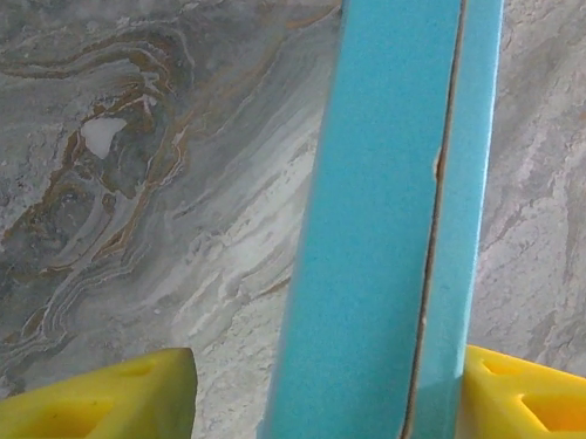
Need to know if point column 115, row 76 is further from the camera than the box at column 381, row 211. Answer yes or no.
yes
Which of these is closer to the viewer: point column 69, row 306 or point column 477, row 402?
point column 477, row 402
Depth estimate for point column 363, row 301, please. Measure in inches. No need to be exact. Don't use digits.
three inches
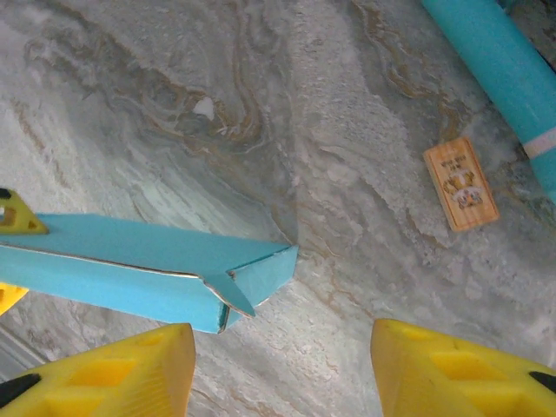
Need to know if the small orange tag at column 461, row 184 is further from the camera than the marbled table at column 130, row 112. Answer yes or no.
no
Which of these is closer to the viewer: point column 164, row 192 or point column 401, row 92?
point column 401, row 92
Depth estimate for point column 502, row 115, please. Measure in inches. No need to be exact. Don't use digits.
nine inches
